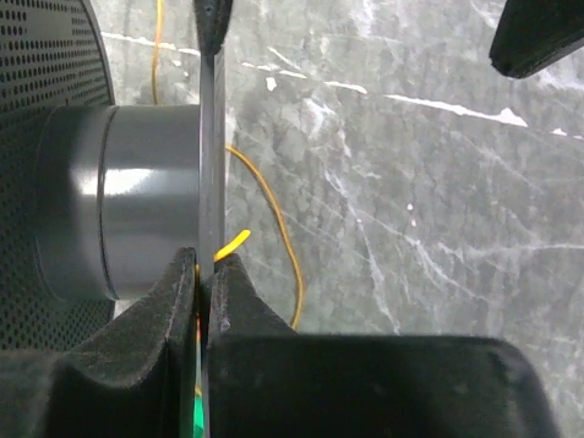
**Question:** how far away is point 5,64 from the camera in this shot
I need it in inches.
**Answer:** It's 6.1 in away.

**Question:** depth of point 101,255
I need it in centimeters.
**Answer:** It's 18.1 cm away.

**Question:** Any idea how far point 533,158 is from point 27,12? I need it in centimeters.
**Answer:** Close to 32.9 cm.

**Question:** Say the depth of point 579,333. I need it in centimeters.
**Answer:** 39.2 cm.

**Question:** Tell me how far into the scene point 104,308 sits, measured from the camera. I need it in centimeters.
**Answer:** It's roughly 22.6 cm from the lens.

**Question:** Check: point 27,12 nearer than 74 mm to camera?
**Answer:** No

